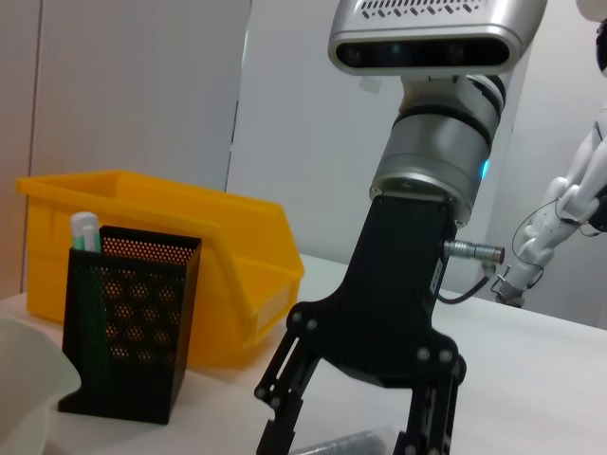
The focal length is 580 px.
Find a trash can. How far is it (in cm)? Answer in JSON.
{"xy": [205, 260], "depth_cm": 43.1}
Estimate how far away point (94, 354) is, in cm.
36.3
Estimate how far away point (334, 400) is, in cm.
44.4
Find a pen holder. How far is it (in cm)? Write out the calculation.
Pixel: (128, 326)
Edges: (114, 418), (137, 230)
Size in the image = sqrt((137 - 114)^2 + (418 - 230)^2) = 189 px
True size ≈ 12.9 cm
Distance from the camera = focal length * true size / size in the image = 580 * 12.9 / 189 = 39.6 cm
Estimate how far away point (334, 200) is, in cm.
87.2
